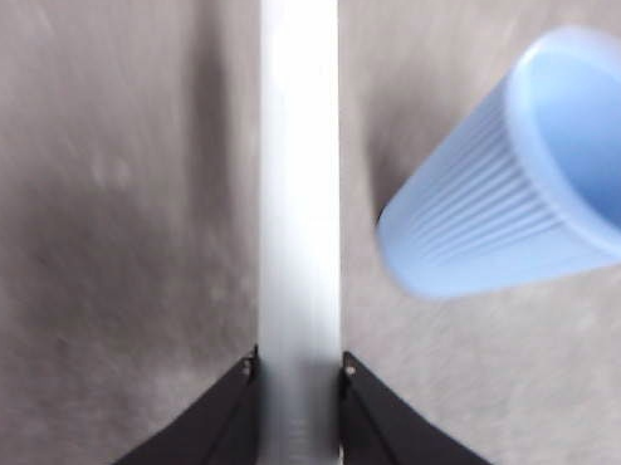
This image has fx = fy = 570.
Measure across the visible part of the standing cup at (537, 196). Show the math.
Physical span ≈ 7.4 cm
Edges: (512, 67), (553, 277)
Span in the image = √((553 − 512)² + (277 − 67)²) = 214 px
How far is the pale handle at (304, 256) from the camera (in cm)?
12.0
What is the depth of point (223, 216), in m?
0.248
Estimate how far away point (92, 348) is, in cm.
20.8
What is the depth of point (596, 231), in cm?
17.5
